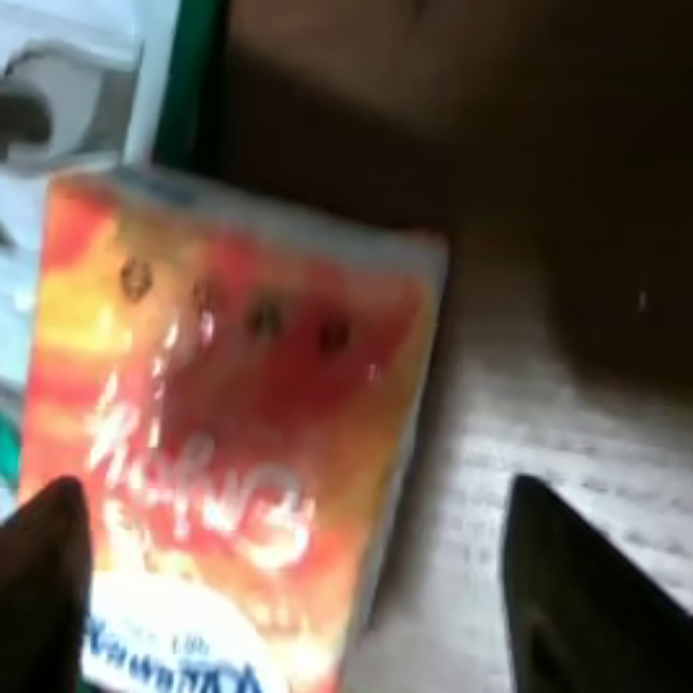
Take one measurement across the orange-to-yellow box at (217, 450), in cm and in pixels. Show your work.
True size ≈ 5.2 cm
Edges: (27, 413), (400, 487)
Apparent size = sqrt((400 - 27)^2 + (487 - 413)^2) = 380 px
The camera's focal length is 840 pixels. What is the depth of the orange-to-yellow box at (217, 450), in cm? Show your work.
Distance = focal length * true size / apparent size = 840 * 5.2 / 380 = 11.5 cm
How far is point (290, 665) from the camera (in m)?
0.11
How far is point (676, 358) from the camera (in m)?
0.11
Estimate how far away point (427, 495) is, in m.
0.13
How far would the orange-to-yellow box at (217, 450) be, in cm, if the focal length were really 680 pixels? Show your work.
Distance = focal length * true size / apparent size = 680 * 5.2 / 380 = 9.3 cm
